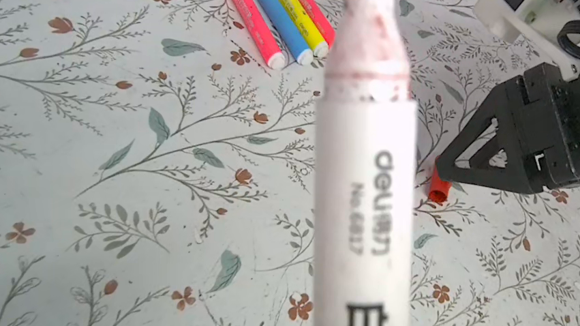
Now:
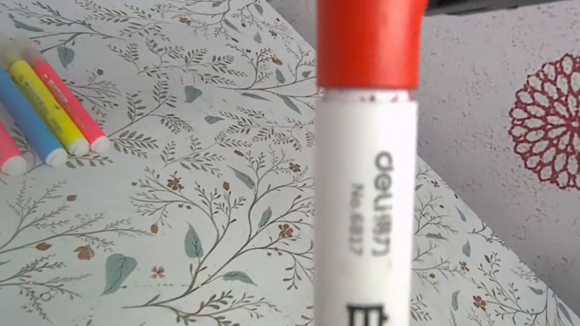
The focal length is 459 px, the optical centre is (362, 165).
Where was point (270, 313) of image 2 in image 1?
[480, 221]
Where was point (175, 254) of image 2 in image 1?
hidden
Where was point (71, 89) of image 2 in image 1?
out of view
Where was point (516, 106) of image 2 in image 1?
out of view
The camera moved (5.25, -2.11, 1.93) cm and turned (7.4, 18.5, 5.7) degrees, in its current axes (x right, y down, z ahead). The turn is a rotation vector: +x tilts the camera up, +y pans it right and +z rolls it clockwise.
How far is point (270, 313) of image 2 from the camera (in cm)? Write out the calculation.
Match in image 1: (480, 221)
Lens distortion: small, but non-square pixels can throw off triangulation
Estimated depth ≈ 36.6 cm
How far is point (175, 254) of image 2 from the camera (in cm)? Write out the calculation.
Match in image 1: hidden, so can't triangulate
Estimated depth ≈ 35.6 cm
